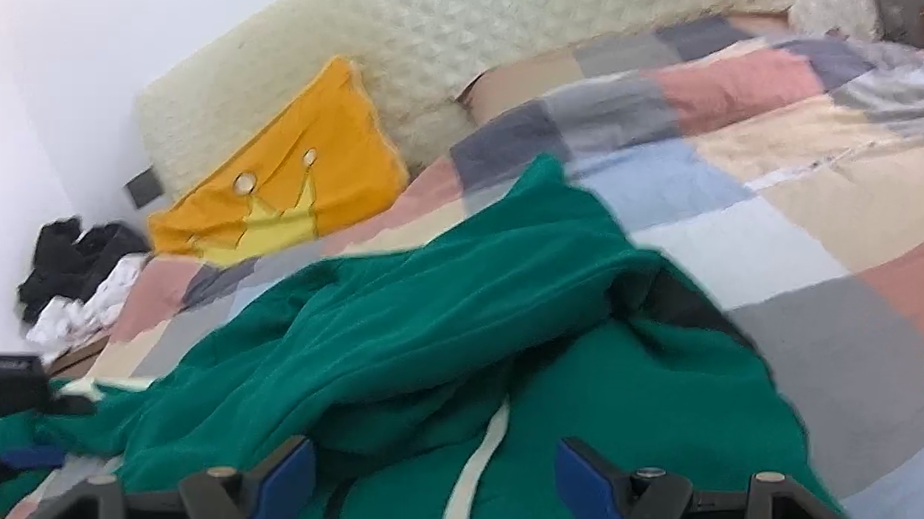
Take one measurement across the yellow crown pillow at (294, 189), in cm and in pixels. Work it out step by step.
Actual size: about 44.2 cm
Opposite edges: (210, 263), (378, 117)
Apparent size = sqrt((378 - 210)^2 + (263 - 117)^2) = 223 px
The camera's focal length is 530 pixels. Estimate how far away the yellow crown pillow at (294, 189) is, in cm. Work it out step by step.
Distance = focal length * actual size / apparent size = 530 * 44.2 / 223 = 105.0 cm
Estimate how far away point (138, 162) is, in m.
1.316
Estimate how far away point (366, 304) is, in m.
0.401
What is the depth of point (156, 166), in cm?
121.9
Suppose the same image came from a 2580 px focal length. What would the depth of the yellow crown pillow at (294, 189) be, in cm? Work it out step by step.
Distance = focal length * actual size / apparent size = 2580 * 44.2 / 223 = 511.4 cm
